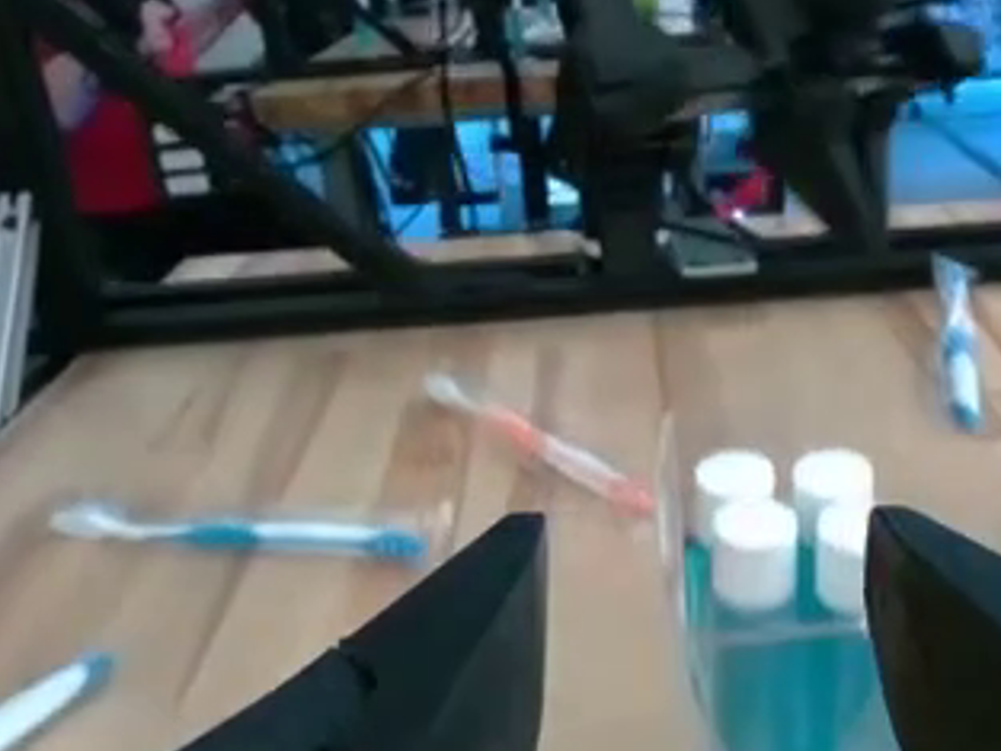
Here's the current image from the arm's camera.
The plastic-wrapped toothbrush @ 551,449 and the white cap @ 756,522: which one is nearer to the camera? The white cap
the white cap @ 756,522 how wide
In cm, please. ~2 cm
